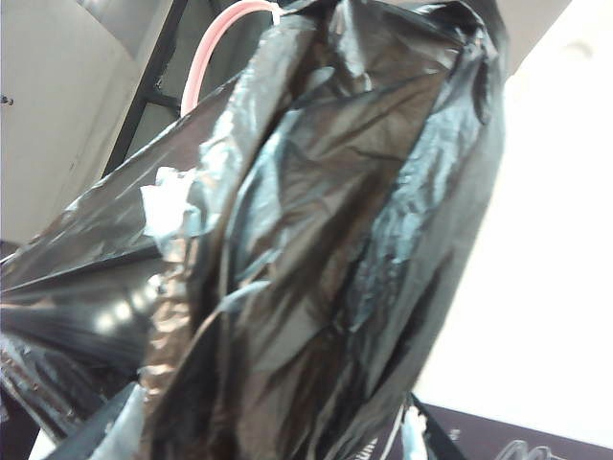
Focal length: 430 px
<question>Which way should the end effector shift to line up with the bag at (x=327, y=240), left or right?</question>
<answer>right</answer>
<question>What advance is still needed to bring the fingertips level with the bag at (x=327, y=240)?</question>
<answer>1.6 in</answer>
